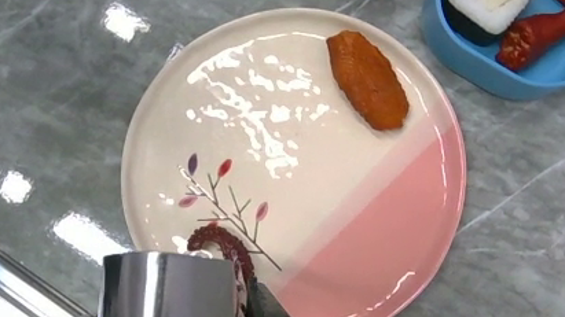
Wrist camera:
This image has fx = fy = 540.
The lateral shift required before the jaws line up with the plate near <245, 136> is 2.1 cm right.
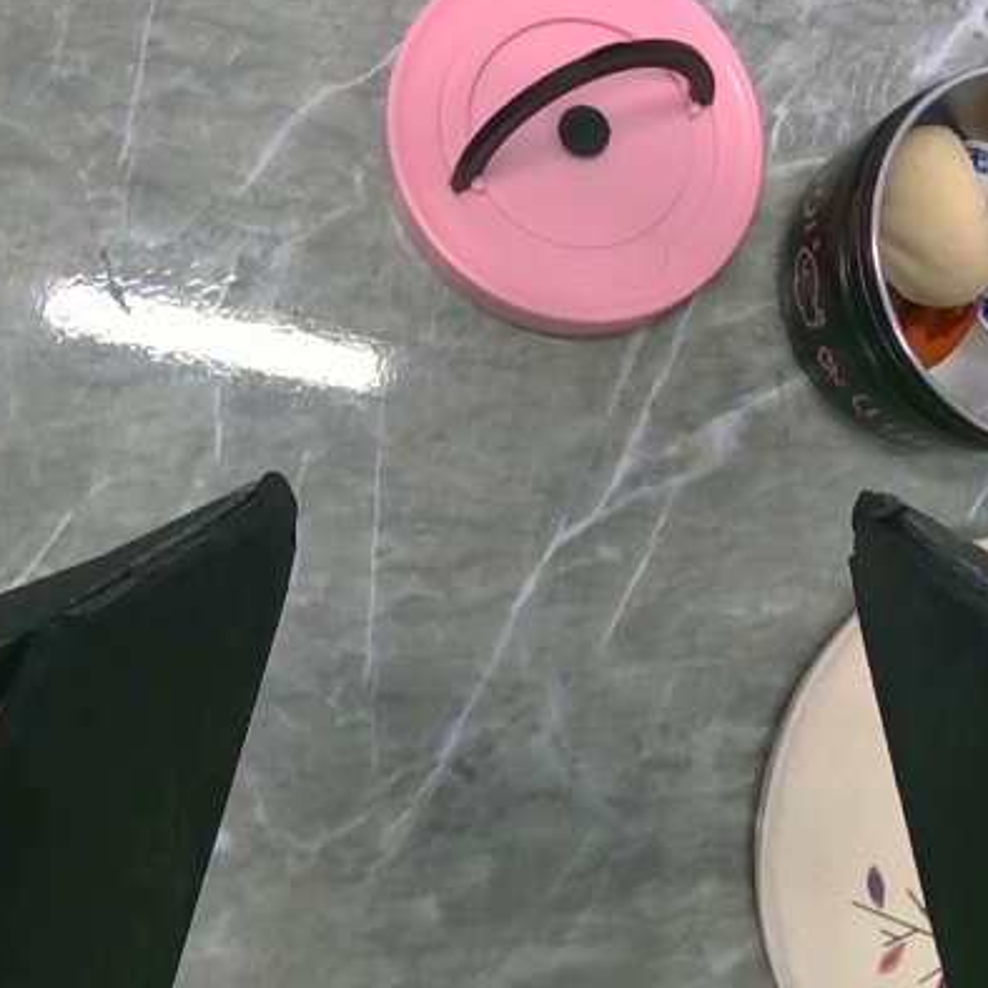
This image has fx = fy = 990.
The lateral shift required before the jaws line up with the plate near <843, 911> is 8.3 cm right.
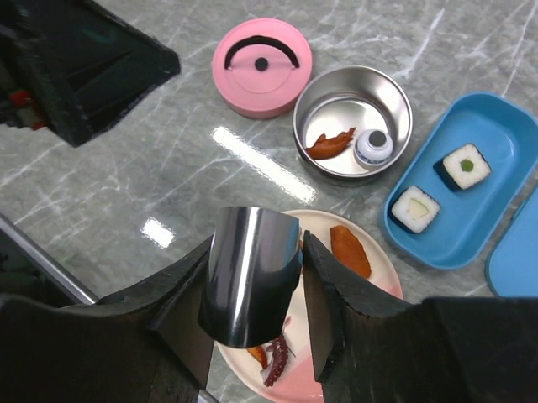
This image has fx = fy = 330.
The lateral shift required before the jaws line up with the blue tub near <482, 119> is 24.0 cm right.
